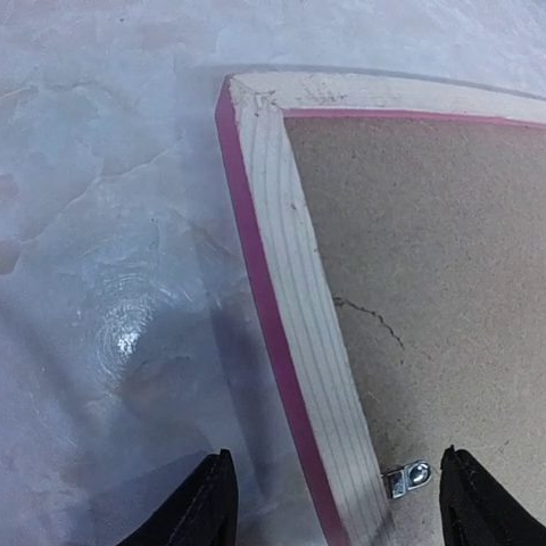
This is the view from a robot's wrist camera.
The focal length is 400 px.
[INFO] gripper lateral delta to the metal clip at x=410, y=478 (centimeters; count right as positive): 2.1
[INFO] the metal clip at x=410, y=478 depth (from camera) (centimeters): 10.5
[INFO] the metal clip at x=410, y=478 height off gripper centerline, wrist view (centimeters; count up as positive): -1.2
